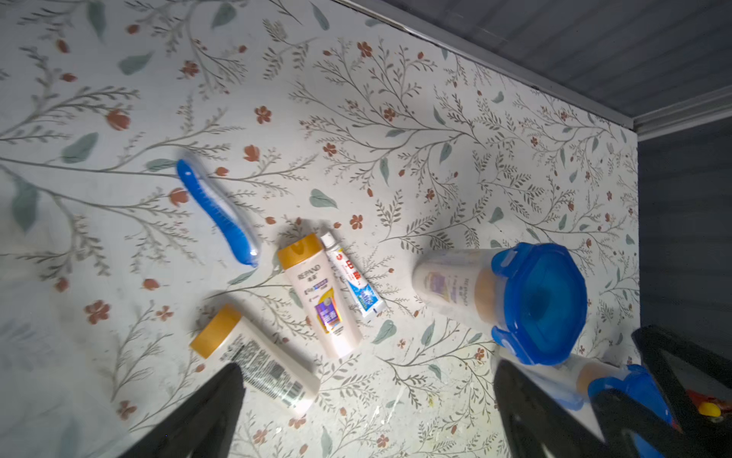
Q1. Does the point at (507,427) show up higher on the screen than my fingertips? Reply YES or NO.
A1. NO.

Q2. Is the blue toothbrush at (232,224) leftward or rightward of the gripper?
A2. Should be left.

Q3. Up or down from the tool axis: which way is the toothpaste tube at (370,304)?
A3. Move down.

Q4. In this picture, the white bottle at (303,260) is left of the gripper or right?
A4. My answer: left.

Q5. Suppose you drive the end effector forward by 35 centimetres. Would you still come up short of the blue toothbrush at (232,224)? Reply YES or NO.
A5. NO

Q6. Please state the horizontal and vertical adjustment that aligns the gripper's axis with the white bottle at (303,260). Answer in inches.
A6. Move 2.3 inches left and 1.9 inches down.

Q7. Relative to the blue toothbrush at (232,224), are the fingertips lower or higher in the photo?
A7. The fingertips are lower in the photo.

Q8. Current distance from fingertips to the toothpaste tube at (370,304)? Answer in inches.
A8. Around 7.7 inches to the toothpaste tube at (370,304).

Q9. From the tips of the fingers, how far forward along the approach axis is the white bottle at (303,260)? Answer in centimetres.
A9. About 14.5 centimetres.

